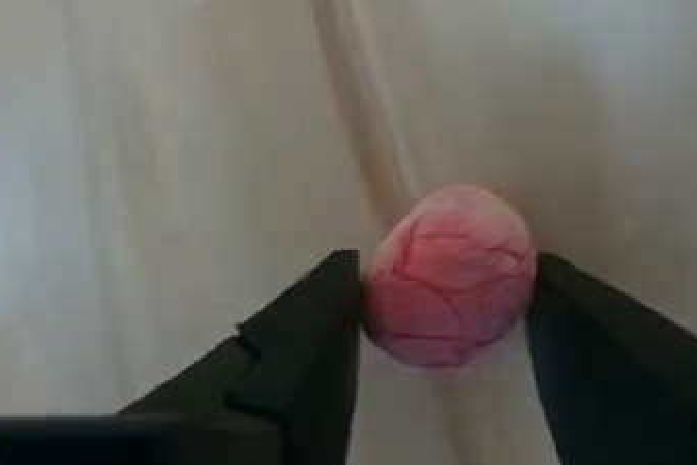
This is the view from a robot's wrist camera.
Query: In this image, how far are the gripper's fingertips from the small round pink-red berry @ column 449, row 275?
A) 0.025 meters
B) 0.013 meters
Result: B
